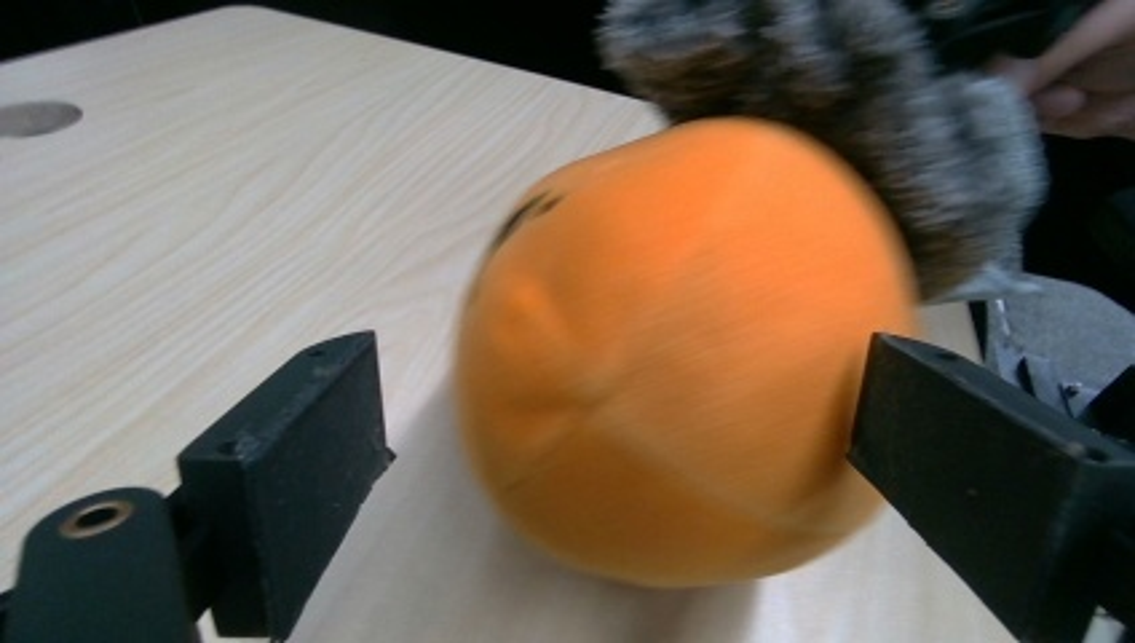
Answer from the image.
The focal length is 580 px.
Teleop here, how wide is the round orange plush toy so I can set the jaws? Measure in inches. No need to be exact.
Around 3 inches, I'd say.
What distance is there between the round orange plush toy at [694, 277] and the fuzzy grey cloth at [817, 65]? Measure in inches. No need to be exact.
About 3 inches apart.
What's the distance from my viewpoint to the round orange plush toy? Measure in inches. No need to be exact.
I'd say 4 inches.
